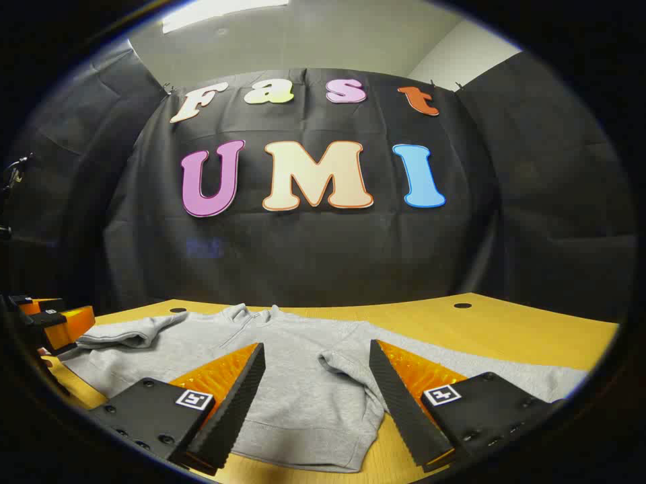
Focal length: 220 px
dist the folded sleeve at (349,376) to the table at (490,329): 33.3 cm
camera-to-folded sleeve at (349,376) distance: 21.9 cm
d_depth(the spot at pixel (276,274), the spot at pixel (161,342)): 41.9 cm
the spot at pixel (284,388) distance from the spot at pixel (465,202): 86.2 cm
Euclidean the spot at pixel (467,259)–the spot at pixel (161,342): 95.2 cm
